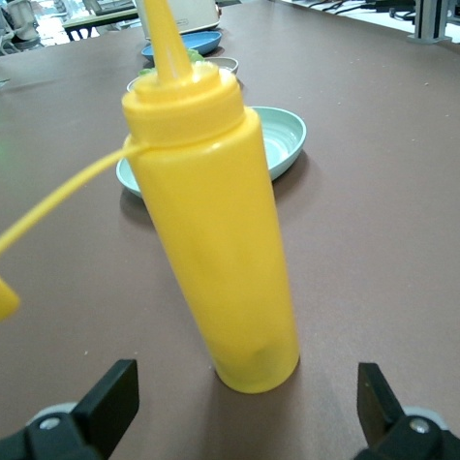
The forward offset of the mint-green plate near 284,126 from the gripper's fingertips along the gripper's axis is 28 cm.
The end effector points straight at the mint-green plate near 284,126 after shifting 2 cm right and 15 cm up.
From the end effector fingertips to the bottle near 201,176 it is 9 cm.
